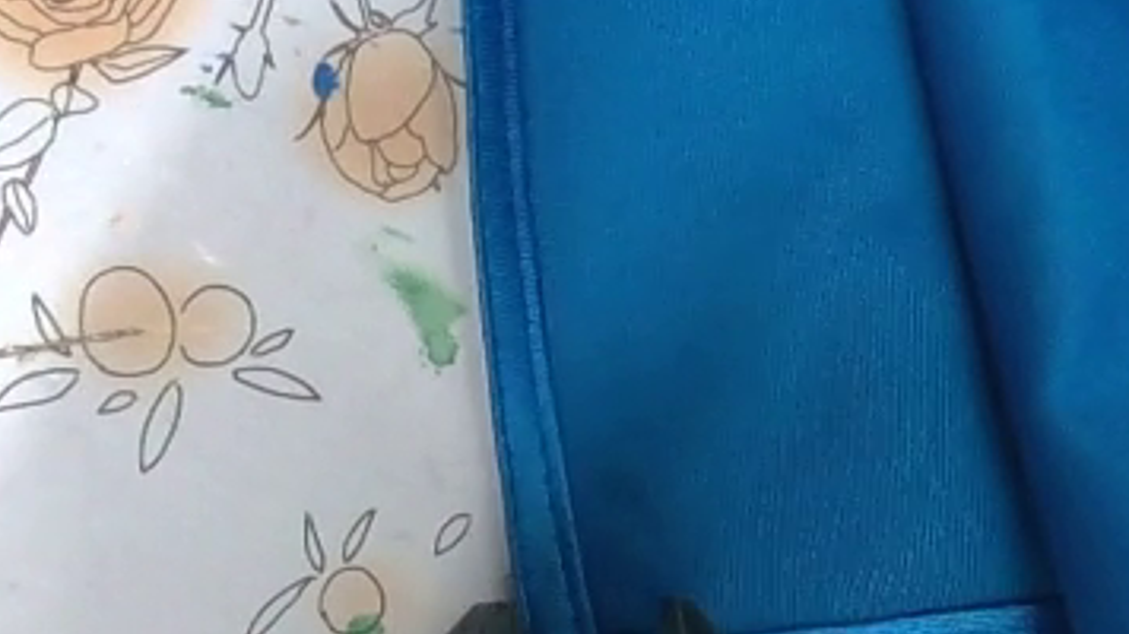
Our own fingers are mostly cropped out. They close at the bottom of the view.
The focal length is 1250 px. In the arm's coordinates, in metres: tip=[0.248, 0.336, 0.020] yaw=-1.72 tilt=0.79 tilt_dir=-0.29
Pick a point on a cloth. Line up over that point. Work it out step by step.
Cloth: at (943, 52)
Spot straight below the gripper: (580, 626)
Offset right in the image ~ 0.041 m
Offset up in the image ~ 0.068 m
Image right, in the arm's axes = (cos(yaw), sin(yaw)) = (cos(-1.72), sin(-1.72)) = (-0.149, -0.989)
Image up, in the arm's axes = (-sin(yaw), cos(yaw)) = (0.989, -0.149)
Move = offset right * image right + offset up * image up = 0.041 * (-0.149, -0.989) + 0.068 * (0.989, -0.149) = (0.061, -0.051) m
Target = tip + move = (0.248, 0.336) + (0.061, -0.051) = (0.309, 0.285) m
Length of the move = sqrt(0.061**2 + (-0.051)**2) = 0.080 m
Lined up before moving (within 0.02 m)? 0.080 >= 0.02, so no
